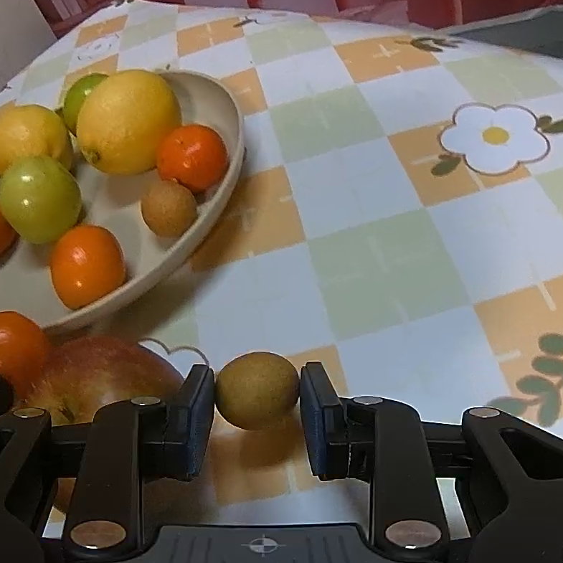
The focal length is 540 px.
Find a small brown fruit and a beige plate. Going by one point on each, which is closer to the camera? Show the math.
Small brown fruit: pixel (167, 202), depth ≈ 24.9 cm
Beige plate: pixel (16, 283), depth ≈ 28.4 cm
Depths: 24.9 < 28.4
Closer: small brown fruit
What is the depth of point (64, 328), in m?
0.222
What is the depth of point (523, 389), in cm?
16.8
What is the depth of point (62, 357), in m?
0.166
